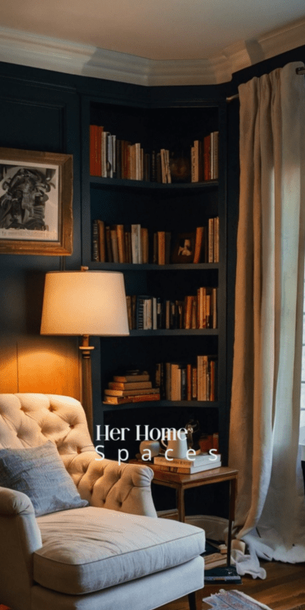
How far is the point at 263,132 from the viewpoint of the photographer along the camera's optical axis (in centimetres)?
367

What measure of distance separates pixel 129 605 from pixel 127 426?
1.73 m

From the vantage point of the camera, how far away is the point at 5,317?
3621 mm

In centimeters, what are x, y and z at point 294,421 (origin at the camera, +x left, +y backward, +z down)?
(-75, -359, 61)

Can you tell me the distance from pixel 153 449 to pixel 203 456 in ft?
1.02

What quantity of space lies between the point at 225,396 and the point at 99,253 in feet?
3.63

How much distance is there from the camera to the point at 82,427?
11.2 feet

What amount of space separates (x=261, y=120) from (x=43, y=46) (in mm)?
1237

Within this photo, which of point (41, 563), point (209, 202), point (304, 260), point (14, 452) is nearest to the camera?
point (41, 563)

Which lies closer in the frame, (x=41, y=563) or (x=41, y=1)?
(x=41, y=563)

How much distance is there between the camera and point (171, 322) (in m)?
4.15

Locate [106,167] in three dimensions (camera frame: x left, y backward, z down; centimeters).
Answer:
(27, -398, -79)

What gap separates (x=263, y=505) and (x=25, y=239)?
6.29 ft

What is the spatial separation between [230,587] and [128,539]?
99cm

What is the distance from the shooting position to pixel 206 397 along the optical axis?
13.2 feet

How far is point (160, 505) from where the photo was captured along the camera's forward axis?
4.15m

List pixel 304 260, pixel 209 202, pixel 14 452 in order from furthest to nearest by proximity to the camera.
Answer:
1. pixel 209 202
2. pixel 304 260
3. pixel 14 452

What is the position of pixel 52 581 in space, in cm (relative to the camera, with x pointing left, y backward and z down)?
(35, -237, 97)

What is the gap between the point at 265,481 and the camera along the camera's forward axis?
11.7 ft

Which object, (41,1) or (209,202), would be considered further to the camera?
(209,202)

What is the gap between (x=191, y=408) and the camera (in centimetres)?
424

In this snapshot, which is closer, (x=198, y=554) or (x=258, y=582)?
(x=198, y=554)

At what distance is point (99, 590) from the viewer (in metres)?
2.39
